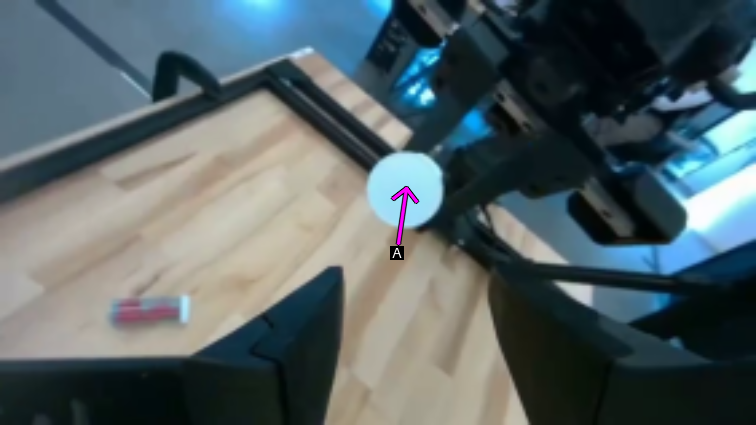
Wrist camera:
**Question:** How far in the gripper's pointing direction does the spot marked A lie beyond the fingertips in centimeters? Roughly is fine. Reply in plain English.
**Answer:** Along where the gripper points, the separation between its tips and the spot marked A is 3 cm.

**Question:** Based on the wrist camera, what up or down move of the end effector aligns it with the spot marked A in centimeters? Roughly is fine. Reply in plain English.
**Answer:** In the tool frame, the up-or-down offset from the tool line to the spot marked A is 2 cm up.

